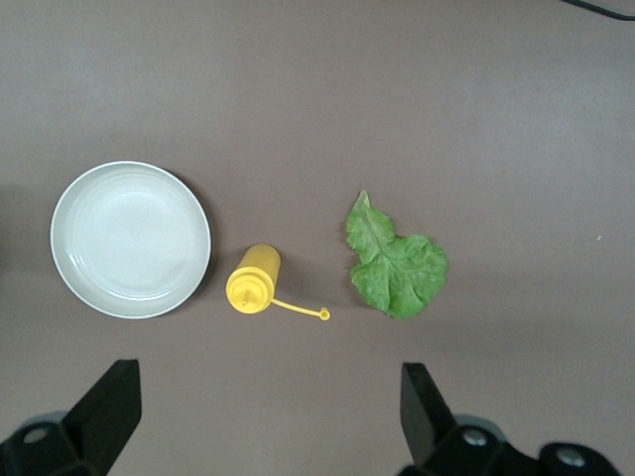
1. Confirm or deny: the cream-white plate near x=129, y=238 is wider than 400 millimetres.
Nope
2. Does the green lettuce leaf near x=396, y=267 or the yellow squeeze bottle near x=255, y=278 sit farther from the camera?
The green lettuce leaf
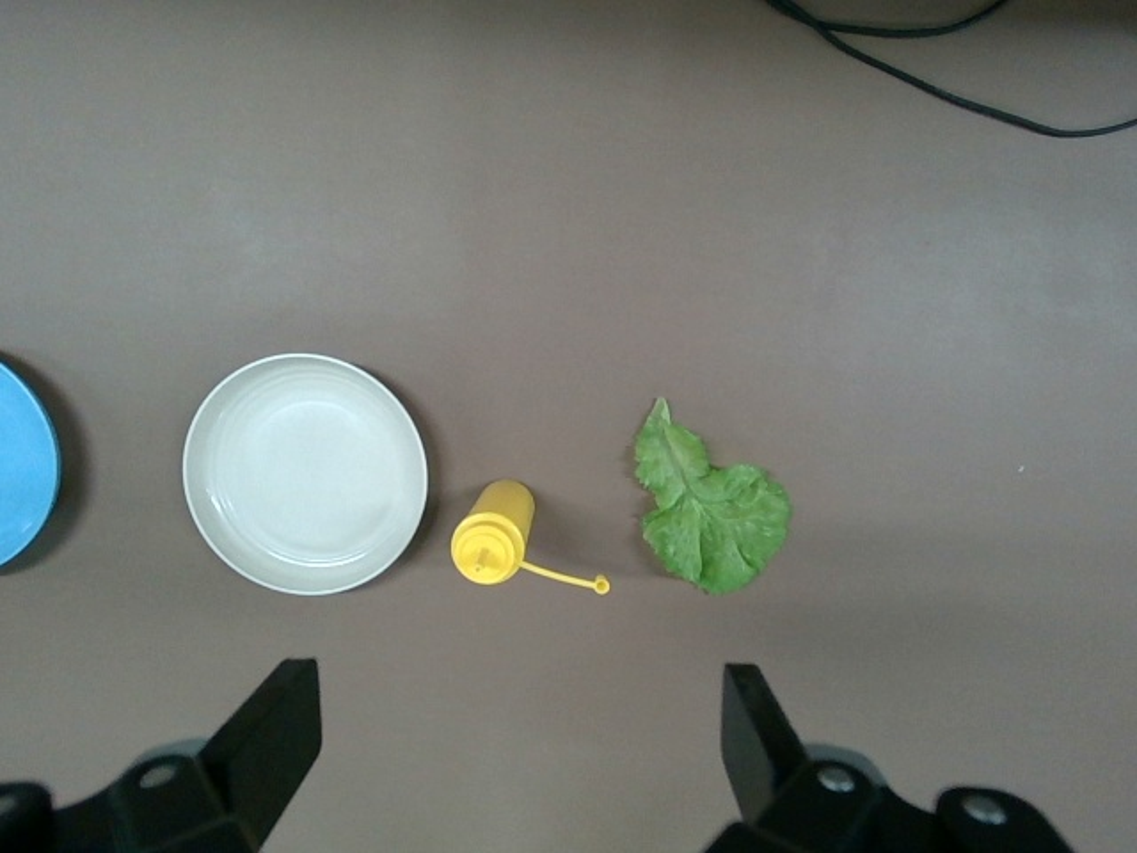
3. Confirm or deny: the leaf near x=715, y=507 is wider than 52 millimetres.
Yep
